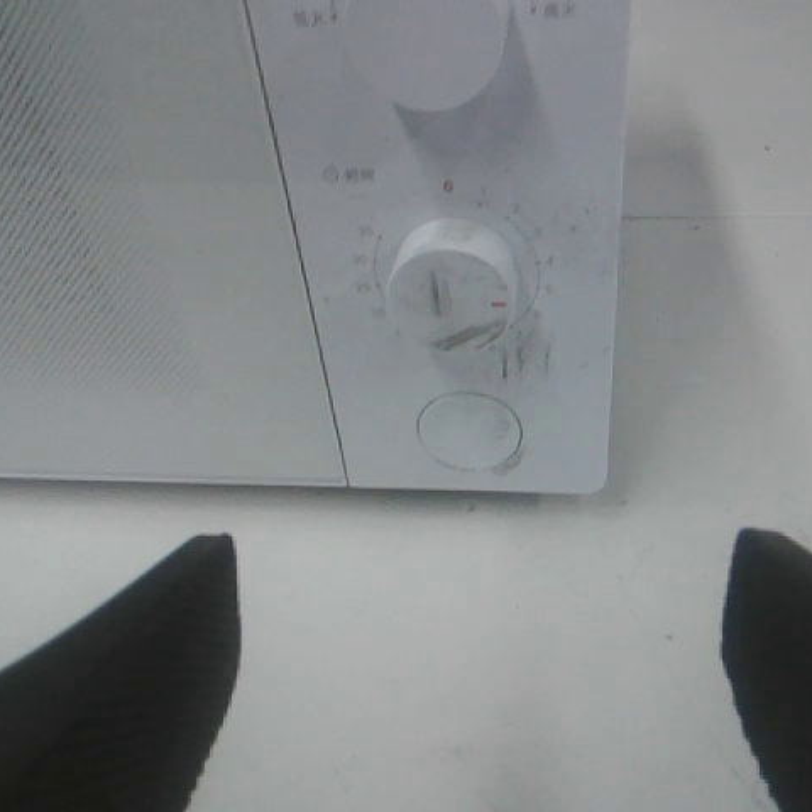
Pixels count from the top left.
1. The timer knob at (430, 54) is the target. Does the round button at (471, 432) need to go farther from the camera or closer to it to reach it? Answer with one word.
closer
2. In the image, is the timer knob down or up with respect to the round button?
up
